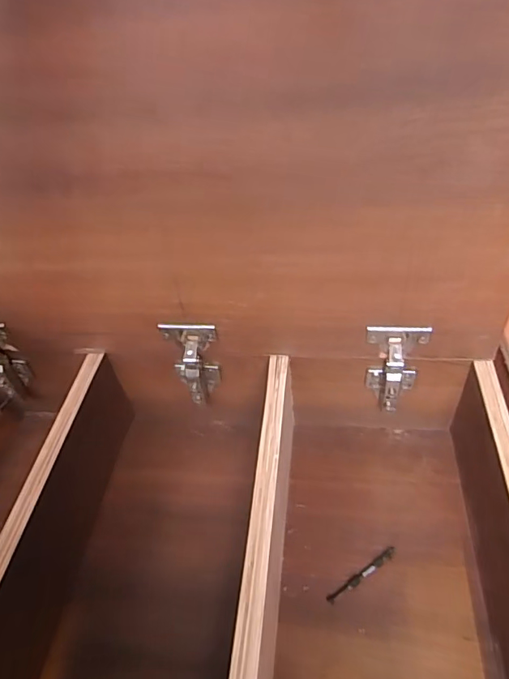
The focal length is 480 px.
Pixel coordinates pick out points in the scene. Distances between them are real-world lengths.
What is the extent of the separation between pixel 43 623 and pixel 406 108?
0.55 metres

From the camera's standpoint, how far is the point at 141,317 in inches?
19.85

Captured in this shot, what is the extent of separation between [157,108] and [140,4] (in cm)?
6.3

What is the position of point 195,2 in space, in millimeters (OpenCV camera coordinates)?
(-37, -211, 302)

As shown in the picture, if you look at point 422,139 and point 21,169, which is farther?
point 21,169

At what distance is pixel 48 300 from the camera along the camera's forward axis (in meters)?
0.49

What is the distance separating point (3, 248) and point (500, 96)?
424 millimetres

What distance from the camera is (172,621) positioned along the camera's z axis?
471mm

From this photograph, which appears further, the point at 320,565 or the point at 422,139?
the point at 320,565

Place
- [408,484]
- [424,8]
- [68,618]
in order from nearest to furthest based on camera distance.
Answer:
[424,8], [68,618], [408,484]

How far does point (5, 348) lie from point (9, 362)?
21 mm

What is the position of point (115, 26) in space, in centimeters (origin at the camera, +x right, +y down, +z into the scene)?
(-9.1, -20.5, 31.6)

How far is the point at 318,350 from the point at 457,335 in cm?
13.8

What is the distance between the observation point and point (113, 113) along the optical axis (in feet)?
1.17

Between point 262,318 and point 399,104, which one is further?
point 262,318

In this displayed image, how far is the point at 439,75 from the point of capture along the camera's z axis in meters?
0.32

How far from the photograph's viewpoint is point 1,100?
1.176 feet

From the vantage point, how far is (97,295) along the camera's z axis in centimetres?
48.4

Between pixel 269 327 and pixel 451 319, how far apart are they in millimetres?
176

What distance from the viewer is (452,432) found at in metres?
0.56

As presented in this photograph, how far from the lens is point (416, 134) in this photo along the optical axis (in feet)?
1.13

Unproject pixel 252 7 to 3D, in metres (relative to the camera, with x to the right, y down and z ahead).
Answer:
(-0.001, -0.208, 0.302)

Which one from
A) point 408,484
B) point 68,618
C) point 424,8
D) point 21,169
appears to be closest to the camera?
point 424,8
